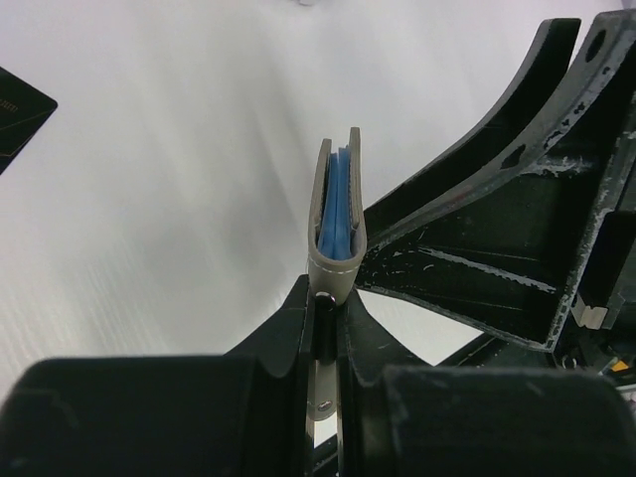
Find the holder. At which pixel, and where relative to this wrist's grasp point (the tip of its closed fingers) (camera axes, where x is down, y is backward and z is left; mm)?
(337, 213), offset (-27, 27, -4)

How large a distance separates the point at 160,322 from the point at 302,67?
196 millimetres

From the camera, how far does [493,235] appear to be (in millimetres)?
133

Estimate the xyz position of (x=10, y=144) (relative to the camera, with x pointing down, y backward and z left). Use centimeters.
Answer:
(-4.8, -19.4, 15.8)

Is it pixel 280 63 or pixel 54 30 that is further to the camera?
pixel 280 63

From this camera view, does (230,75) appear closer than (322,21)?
Yes

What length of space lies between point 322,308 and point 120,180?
0.16 meters

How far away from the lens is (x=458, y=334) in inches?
12.70

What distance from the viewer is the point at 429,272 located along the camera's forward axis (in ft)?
0.48

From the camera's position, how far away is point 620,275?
120mm

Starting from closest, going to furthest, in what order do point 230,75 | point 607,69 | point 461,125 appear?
point 607,69 → point 230,75 → point 461,125

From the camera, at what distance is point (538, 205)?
0.406 ft

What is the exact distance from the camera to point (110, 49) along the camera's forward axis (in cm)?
22.0

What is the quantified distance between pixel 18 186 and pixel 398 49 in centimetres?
28.3

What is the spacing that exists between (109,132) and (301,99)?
0.12 metres

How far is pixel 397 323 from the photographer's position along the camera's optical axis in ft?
0.97

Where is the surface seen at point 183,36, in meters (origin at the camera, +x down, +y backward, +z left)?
(-0.126, -0.239, 0.087)

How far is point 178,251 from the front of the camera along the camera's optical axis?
0.744 ft
